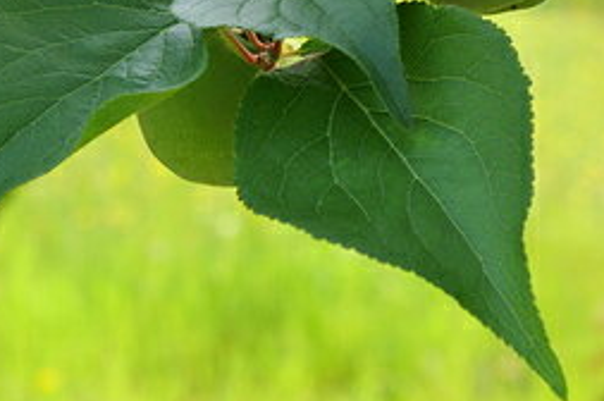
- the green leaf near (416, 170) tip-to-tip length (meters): 0.069
